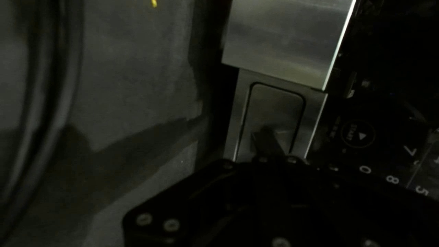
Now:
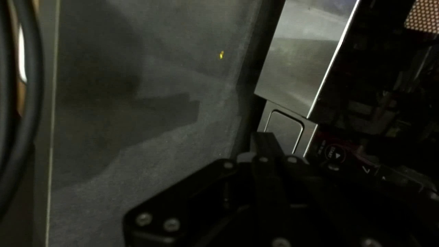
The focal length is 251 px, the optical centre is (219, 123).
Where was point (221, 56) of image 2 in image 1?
[154, 3]
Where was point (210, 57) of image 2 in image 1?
[133, 4]
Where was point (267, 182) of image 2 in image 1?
on the gripper
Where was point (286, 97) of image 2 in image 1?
[280, 61]
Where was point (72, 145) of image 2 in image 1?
out of view
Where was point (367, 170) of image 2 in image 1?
[413, 150]
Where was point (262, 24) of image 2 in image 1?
out of view
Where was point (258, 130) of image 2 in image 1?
[234, 117]
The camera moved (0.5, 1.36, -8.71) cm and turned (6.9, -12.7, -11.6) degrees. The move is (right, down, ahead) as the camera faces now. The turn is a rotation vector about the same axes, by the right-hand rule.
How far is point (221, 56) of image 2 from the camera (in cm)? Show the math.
In image 1: (154, 3)
Lens distortion: small
Without the rotation = (154, 3) rotated by (-6.9, 12.7, 11.6) degrees = (233, 36)
Shift in y = 36 − 56 = -20 px
Pixels from centre = 36 − 123 = -87 px
Depth = (focal length × move down − pixels from centre × move ahead) ÷ shift = (251 × 1.36 − (-87) × (-8.71)) ÷ (-20) = (341.36 − 757.77) ÷ (-20) = -416.41 ÷ (-20) = 20.8 cm
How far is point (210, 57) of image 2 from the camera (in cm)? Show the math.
In image 1: (133, 4)
Lens distortion: small
Without the rotation = (133, 4) rotated by (-6.9, 12.7, 11.6) degrees = (214, 35)
Shift in y = 35 − 57 = -22 px
Pixels from centre = 35 − 123 = -88 px
Depth = (focal length × move down − pixels from centre × move ahead) ÷ shift = (251 × 1.36 − (-88) × (-8.71)) ÷ (-22) = (341.36 − 766.48) ÷ (-22) = -425.12 ÷ (-22) = 19.3 cm
